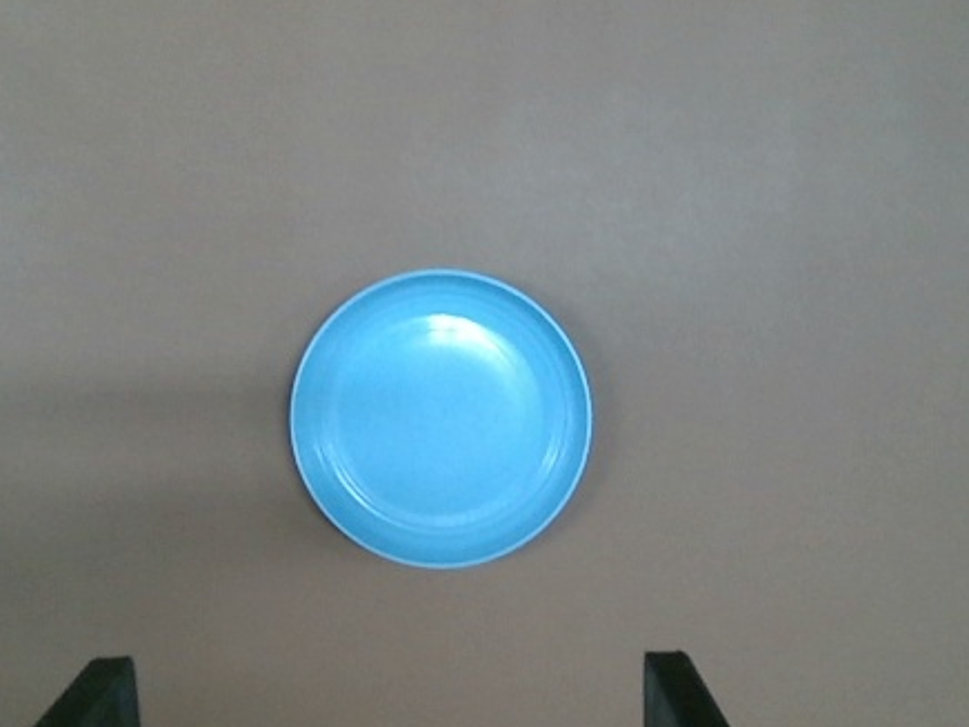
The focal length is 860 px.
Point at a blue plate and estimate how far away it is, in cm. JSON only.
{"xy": [441, 416], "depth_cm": 58.1}
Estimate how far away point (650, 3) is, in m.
0.566
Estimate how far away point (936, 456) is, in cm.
58.9
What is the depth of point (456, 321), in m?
0.575
